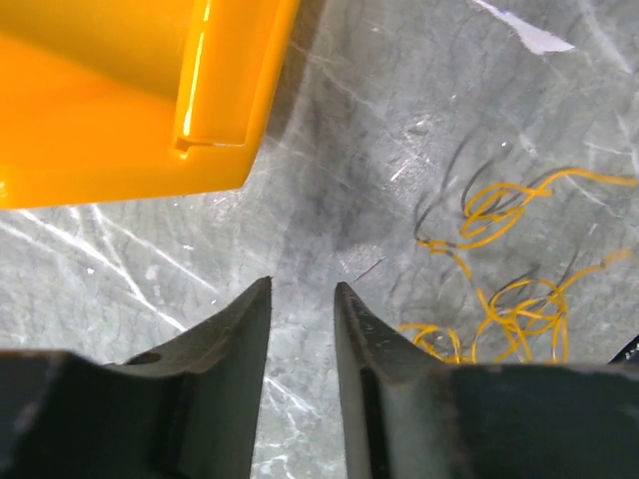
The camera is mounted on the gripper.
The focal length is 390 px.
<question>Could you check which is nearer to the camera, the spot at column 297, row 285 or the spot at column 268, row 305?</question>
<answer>The spot at column 268, row 305.</answer>
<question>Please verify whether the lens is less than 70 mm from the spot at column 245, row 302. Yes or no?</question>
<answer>No</answer>
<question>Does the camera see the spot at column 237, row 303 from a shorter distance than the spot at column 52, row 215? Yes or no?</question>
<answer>Yes</answer>
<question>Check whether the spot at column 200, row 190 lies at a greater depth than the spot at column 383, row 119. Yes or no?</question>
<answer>No</answer>
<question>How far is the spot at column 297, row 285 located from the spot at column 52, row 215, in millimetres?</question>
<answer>Straight line: 110 mm.</answer>
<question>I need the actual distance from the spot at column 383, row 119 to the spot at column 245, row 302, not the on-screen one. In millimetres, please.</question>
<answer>I get 81 mm.</answer>
